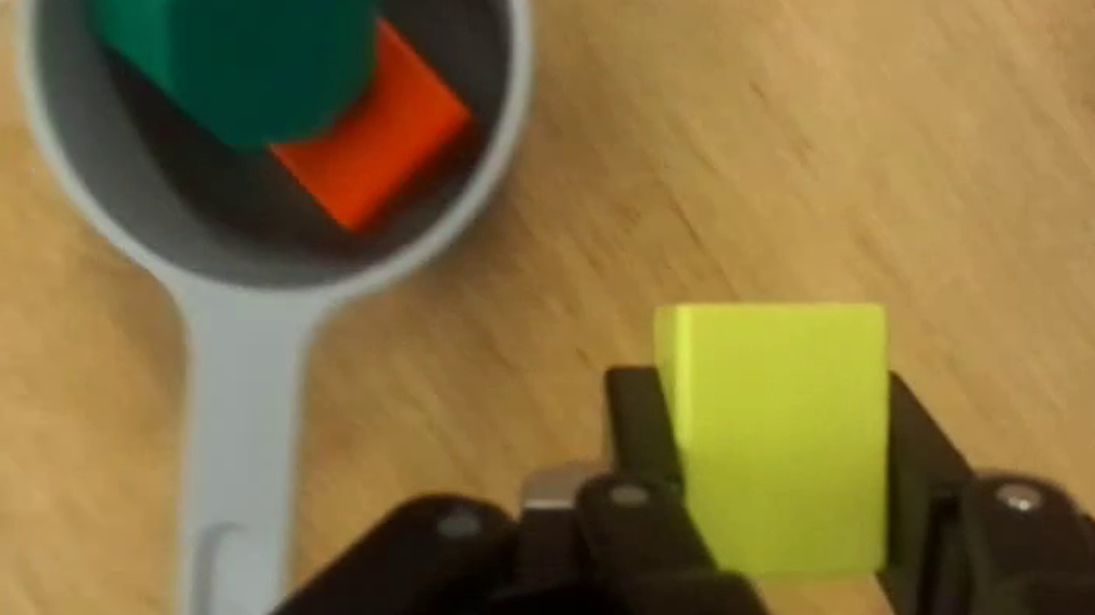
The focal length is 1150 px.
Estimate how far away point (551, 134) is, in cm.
25.0
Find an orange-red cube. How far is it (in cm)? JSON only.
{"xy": [379, 136], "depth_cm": 21.5}
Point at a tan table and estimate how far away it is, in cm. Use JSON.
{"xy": [1026, 136], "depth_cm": 24.6}
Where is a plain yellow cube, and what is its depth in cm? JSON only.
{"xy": [782, 441], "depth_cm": 15.1}
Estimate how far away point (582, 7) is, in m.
0.247
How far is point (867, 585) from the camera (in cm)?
25.5
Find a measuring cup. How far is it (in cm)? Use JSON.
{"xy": [263, 293], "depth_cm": 19.1}
